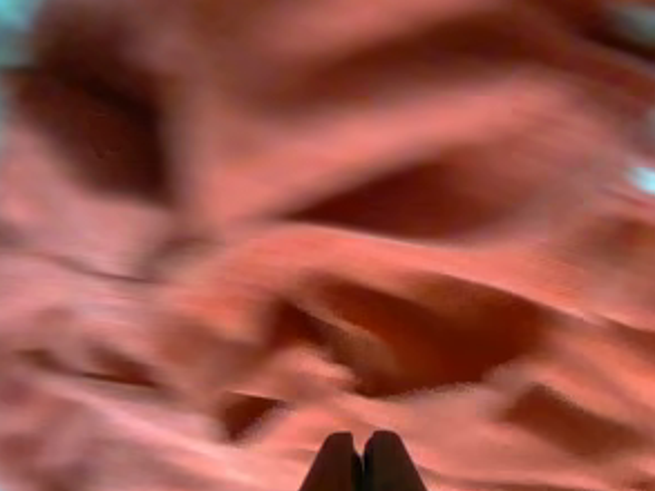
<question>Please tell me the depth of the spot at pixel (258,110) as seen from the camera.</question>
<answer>16.5 centimeters</answer>
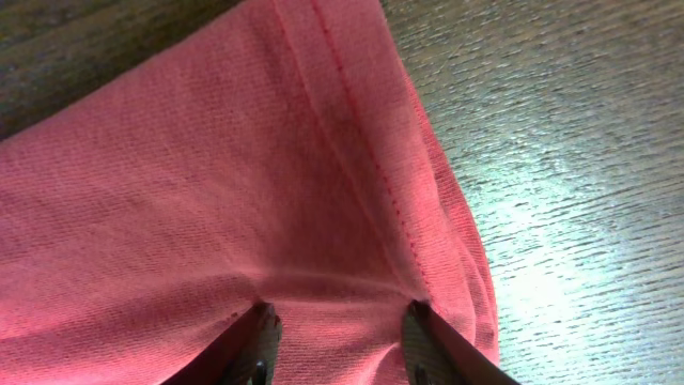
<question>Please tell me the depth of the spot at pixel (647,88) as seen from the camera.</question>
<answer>7.3 centimeters</answer>
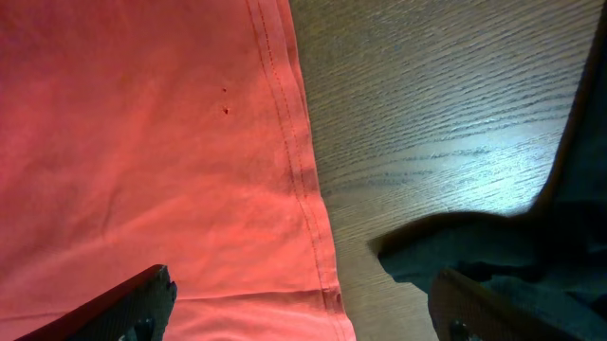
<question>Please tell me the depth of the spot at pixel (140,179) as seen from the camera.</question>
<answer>20.1 centimeters</answer>
